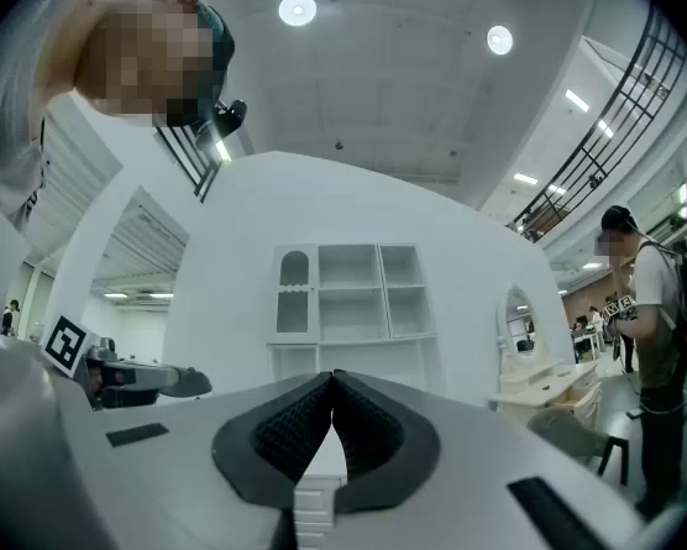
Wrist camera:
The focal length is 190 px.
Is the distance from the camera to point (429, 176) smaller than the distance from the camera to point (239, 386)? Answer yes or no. No.
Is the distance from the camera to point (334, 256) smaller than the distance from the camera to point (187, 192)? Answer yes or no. Yes.
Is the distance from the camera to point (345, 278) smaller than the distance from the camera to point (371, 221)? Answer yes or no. Yes.
